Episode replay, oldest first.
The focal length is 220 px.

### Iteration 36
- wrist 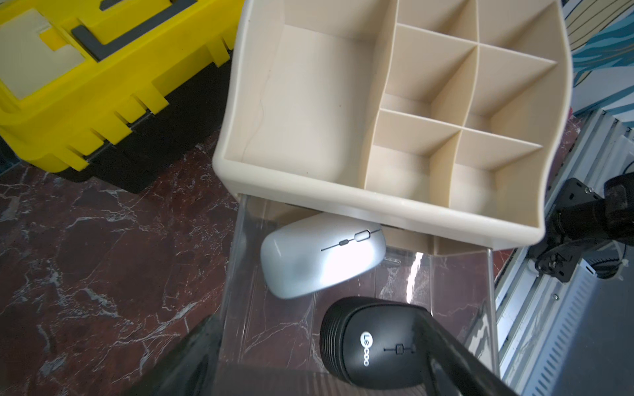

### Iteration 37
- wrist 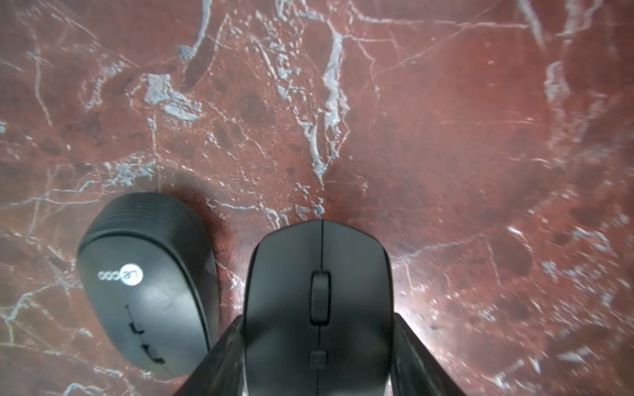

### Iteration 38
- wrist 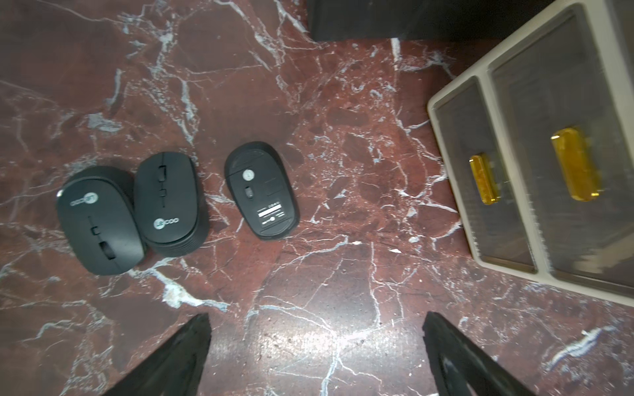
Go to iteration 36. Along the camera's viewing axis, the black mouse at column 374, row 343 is sixteen centimetres out.
